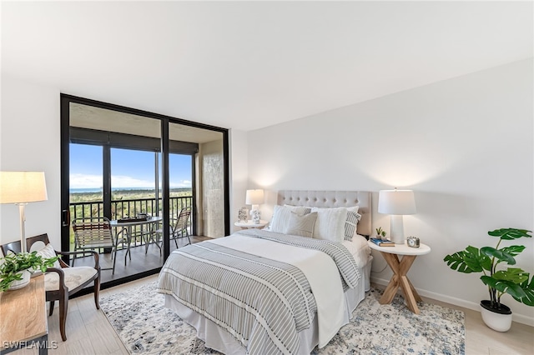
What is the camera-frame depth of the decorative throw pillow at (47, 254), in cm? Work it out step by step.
Edge pixels: (48, 243), (58, 268)
True span parallel to the image plane: about 26.5 cm
Span in pixels = sqrt((58 - 48)^2 + (268 - 243)^2) = 27 px
Focal length: about 230 px
Distance from the camera = focal length * true span / span in pixels = 230 * 26.5 / 27 = 225.7 cm
